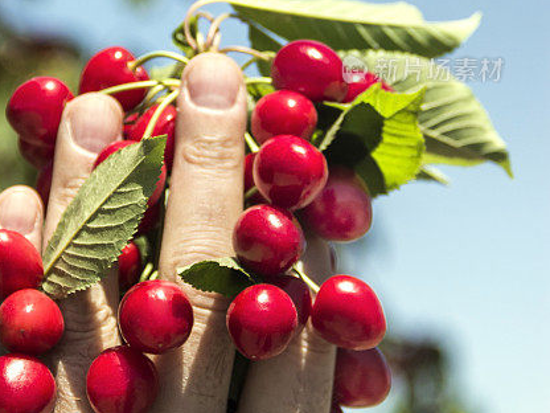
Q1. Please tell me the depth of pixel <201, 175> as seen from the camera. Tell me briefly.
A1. I'd estimate 32.1 centimeters.

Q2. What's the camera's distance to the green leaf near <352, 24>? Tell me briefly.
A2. Its depth is about 34.6 centimeters.

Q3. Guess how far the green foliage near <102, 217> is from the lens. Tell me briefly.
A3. Depth: 30.1 centimeters.

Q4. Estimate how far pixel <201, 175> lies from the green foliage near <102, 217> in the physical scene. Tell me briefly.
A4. They're about 3.2 centimeters apart.

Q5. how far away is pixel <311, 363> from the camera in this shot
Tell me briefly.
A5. It's roughly 31.8 centimeters from the lens.

